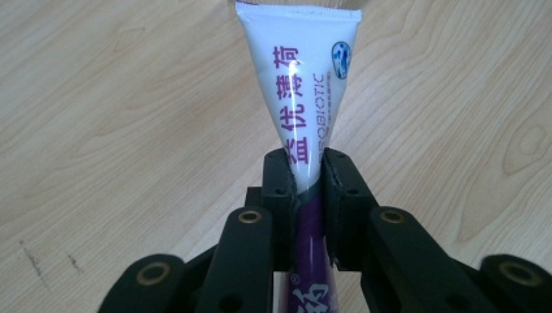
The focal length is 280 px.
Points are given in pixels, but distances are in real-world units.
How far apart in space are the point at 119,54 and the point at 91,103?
4.7 centimetres

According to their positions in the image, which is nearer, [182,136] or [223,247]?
[223,247]

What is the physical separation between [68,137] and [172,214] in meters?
0.105

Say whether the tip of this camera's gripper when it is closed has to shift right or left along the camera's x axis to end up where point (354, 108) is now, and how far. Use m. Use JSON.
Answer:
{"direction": "right", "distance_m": 0.048}

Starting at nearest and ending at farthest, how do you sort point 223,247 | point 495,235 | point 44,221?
point 223,247, point 495,235, point 44,221

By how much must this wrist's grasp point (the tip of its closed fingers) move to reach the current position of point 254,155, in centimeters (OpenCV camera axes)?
(-2.5, -0.8, 8.6)

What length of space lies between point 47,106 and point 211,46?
0.453ft

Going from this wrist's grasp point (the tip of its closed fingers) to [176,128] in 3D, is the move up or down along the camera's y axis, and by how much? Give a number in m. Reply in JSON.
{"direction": "up", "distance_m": 0.028}

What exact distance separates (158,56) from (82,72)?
0.063 metres

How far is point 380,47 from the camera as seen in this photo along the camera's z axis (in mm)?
218

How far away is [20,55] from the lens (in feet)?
0.776

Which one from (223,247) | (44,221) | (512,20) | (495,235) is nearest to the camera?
(223,247)

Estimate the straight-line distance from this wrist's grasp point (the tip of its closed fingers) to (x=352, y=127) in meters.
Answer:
0.103

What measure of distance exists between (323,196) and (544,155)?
190mm

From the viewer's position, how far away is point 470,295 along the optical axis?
4.8 cm

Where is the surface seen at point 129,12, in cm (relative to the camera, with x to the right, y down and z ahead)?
(-12.7, -12.5, 24.3)

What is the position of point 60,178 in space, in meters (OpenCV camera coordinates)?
(-0.157, 0.016, 0.205)

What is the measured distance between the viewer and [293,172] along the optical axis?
91 millimetres

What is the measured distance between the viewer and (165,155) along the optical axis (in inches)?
8.04

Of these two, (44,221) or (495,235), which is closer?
(495,235)

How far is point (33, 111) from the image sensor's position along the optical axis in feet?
0.727

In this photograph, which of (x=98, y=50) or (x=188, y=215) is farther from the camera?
(x=98, y=50)

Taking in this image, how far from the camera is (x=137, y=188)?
19.9 centimetres

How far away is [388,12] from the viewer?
8.91 inches

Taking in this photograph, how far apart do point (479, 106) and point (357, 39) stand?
0.101m

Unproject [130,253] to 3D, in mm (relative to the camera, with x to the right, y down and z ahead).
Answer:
(-96, 64, 186)

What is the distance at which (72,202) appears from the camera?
0.199 meters
